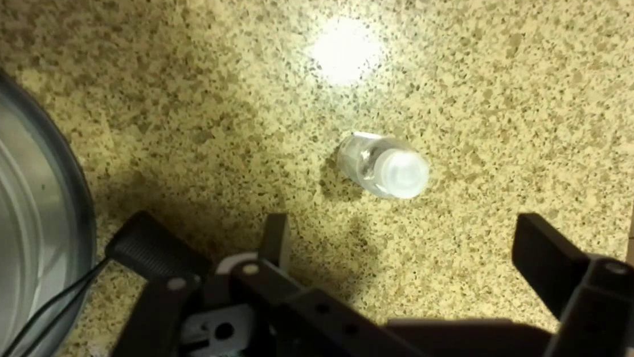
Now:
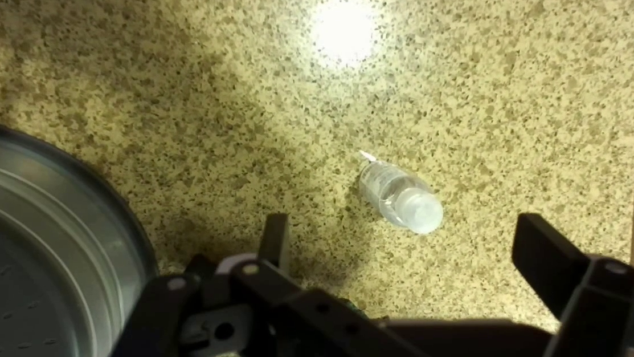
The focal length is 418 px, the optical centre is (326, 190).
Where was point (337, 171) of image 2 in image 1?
[314, 139]
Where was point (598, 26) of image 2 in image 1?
[609, 20]
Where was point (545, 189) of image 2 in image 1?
[540, 189]
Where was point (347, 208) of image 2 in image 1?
[321, 182]
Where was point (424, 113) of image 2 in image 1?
[416, 87]
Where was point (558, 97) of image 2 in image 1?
[561, 90]
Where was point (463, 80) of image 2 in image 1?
[463, 57]
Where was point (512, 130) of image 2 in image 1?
[510, 120]
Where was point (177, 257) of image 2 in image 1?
[120, 214]
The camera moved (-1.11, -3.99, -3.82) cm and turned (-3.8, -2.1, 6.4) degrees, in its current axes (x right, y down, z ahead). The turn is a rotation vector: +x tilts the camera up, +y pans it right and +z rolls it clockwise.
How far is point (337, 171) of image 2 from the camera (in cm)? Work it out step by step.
In image 1: (314, 139)
Lens distortion: small
With the camera's turn undone = (314, 139) rotated by (3.8, 2.1, -6.4) degrees = (322, 112)
Shift in y = 112 - 171 = -59 px
Pixels from centre = 112 - 190 = -78 px
Depth = (focal length * move down - pixels from centre * move ahead) / shift = (418 * (-3.99) - (-78) * (-3.82)) / (-59) = (-1667.82 - 297.96) / (-59) = -1965.78 / (-59) = 33.3 cm
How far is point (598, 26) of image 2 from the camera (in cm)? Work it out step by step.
In image 1: (609, 20)
Lens distortion: small
With the camera's turn undone = (609, 20) rotated by (3.8, 2.1, -6.4) degrees = (618, -52)
Shift in y = -52 - 26 = -78 px
Pixels from centre = -52 - 190 = -242 px
Depth = (focal length * move down - pixels from centre * move ahead) / shift = (418 * (-3.99) - (-242) * (-3.82)) / (-78) = (-1667.82 - 924.44) / (-78) = -2592.26 / (-78) = 33.2 cm
